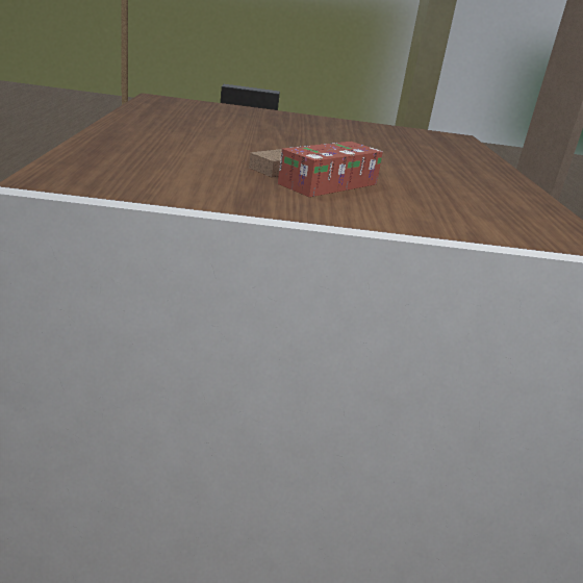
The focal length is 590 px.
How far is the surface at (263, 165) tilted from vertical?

roughly 1°

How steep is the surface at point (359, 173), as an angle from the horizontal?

roughly 90°

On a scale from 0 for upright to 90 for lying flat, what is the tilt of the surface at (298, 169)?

roughly 0°

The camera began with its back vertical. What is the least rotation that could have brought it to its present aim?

roughly 26°

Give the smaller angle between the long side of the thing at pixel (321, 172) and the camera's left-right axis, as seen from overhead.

roughly 45°

